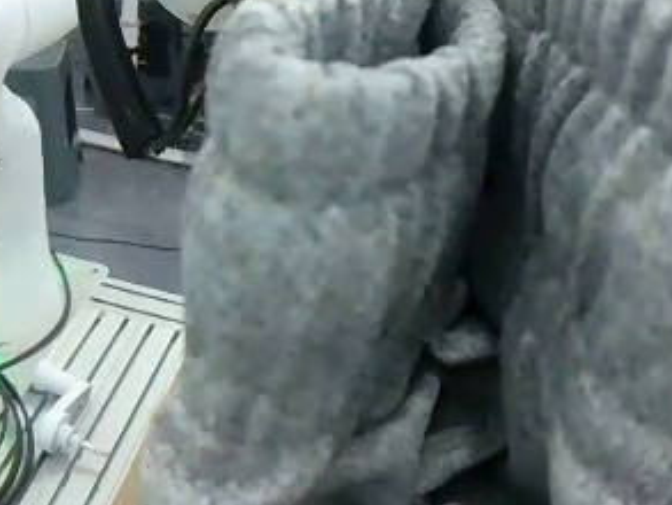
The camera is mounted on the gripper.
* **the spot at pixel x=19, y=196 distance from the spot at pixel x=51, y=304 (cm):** 14.1
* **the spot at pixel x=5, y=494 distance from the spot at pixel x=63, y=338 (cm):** 21.4
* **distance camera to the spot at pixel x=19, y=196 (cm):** 75.5
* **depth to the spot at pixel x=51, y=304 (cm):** 84.6
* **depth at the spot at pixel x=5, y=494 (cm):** 66.9
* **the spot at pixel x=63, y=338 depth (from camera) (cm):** 84.5
